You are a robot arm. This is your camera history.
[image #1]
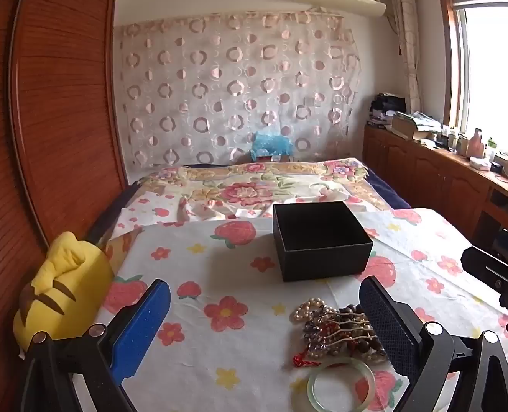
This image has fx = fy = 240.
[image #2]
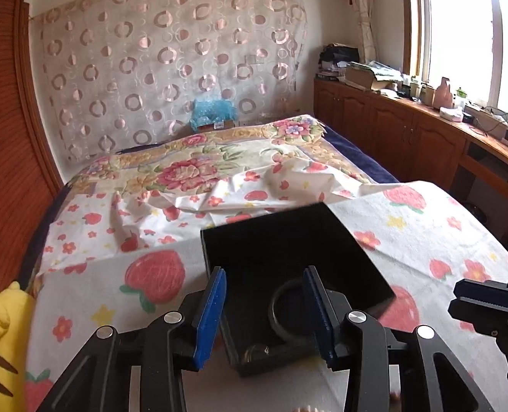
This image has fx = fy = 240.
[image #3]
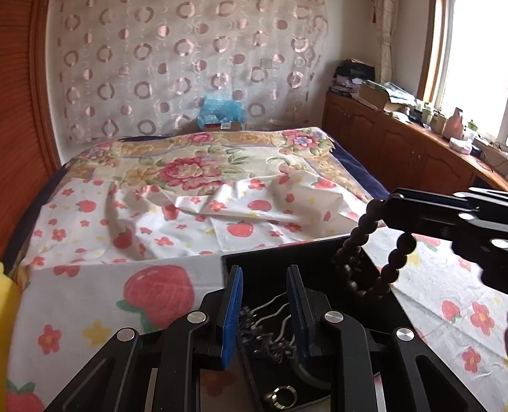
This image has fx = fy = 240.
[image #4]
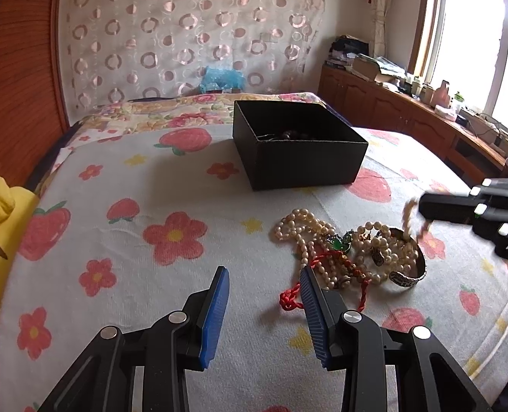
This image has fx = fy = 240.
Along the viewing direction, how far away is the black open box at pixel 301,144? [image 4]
I'd estimate 0.212 m.
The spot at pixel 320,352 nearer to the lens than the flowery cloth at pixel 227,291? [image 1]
Yes.
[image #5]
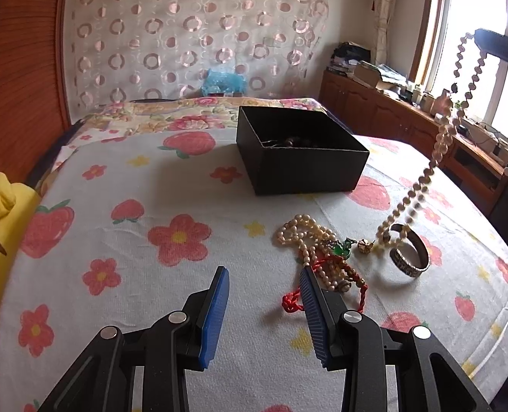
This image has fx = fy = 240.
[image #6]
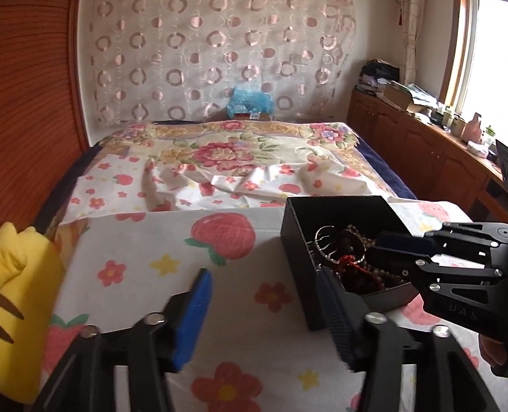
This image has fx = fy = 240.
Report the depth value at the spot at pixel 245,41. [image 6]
Close to 1.563 m.
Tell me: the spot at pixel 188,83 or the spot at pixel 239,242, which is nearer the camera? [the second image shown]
The spot at pixel 239,242, I think.
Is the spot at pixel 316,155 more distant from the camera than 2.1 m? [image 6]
No.
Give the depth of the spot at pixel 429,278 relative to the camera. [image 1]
About 0.284 m.
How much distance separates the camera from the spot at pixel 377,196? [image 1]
I'd say 1.149 m.
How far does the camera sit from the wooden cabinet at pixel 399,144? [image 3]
I'd estimate 1.295 m.
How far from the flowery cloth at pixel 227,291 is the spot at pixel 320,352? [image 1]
roughly 0.148 m
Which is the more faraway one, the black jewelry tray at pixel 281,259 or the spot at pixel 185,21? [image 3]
I'd go with the spot at pixel 185,21.
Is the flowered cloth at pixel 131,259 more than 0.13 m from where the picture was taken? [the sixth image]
Yes.
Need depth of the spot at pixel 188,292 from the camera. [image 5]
The depth is 0.155 m.
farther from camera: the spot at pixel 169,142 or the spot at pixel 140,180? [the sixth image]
It's the spot at pixel 169,142.
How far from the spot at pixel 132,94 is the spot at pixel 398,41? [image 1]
Roughly 2.731 m in a straight line.
